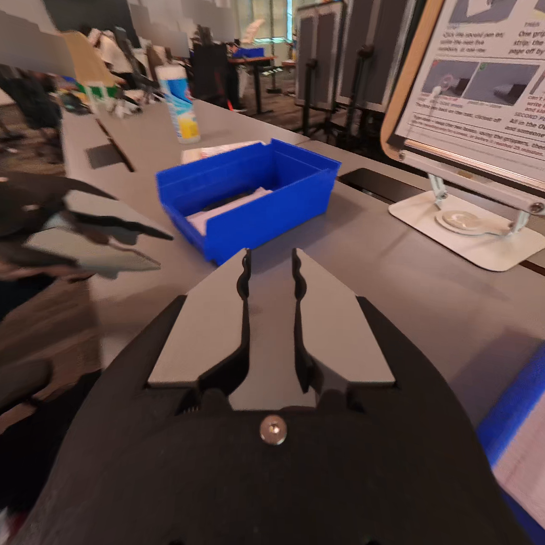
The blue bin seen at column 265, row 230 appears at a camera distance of 406 mm.
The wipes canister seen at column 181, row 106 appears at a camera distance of 773 mm.
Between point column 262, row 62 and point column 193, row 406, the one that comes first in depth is point column 193, row 406.
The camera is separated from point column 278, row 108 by 4316 mm.
